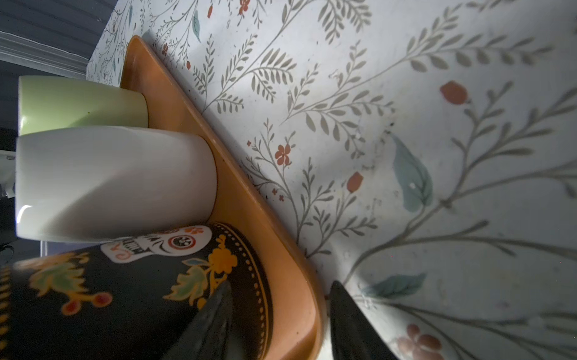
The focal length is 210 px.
How far are the surface at [198, 22] and the surface at [203, 219] from each other? Use mm. A rough figure will do.
172 mm.

Looking at this photo, what's the depth of the surface at [198, 22]? Use mm. A rough figure will do.
189 mm.

Please report the distance between the lens and the surface at [353, 184]. Use mm. A rough figure will do.
105 mm.

what is distance of the surface at [184, 115] to the camera
Use mm. A rough figure will do.
202 mm.

Does the camera see the surface at [203, 219] at a greater distance than the surface at [398, 241]? Answer yes or no.
Yes.

